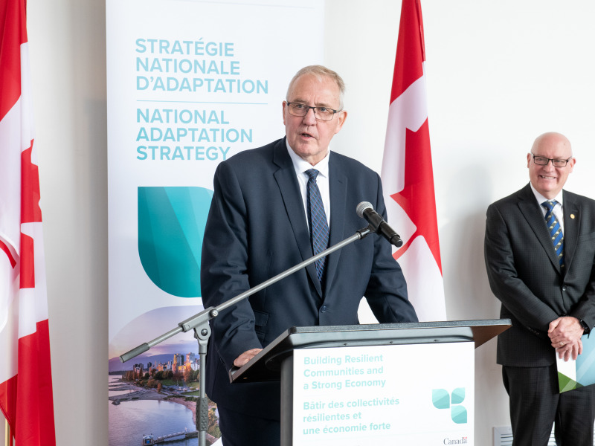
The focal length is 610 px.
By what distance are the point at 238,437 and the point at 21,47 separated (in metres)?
2.27

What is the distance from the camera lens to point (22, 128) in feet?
10.2

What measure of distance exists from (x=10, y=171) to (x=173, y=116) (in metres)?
0.88

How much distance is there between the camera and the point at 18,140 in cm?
310

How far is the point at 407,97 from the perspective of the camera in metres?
3.64

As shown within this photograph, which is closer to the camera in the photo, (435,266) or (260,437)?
(260,437)

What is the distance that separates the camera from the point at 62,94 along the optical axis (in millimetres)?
3519

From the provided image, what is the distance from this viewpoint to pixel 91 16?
3519mm

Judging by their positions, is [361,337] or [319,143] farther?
[319,143]

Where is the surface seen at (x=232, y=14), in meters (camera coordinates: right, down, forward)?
(-0.37, -1.18, 3.42)

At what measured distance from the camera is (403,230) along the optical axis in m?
3.61

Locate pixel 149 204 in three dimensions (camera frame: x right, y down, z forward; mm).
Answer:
(-816, -104, 3330)

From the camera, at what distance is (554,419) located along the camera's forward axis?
3.66 metres

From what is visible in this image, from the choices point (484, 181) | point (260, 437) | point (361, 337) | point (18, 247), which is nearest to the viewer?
point (361, 337)

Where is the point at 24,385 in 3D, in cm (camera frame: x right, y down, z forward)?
(-137, 81, 302)

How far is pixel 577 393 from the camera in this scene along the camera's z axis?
361 centimetres

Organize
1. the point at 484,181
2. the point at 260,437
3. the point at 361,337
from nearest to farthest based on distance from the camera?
the point at 361,337 < the point at 260,437 < the point at 484,181

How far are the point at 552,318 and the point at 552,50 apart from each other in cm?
196

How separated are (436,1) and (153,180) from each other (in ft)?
7.39

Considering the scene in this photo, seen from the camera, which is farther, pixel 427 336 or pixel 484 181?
pixel 484 181

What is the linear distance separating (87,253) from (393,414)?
256 centimetres

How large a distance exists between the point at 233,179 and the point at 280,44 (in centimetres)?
161

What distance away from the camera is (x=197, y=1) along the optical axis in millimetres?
3381
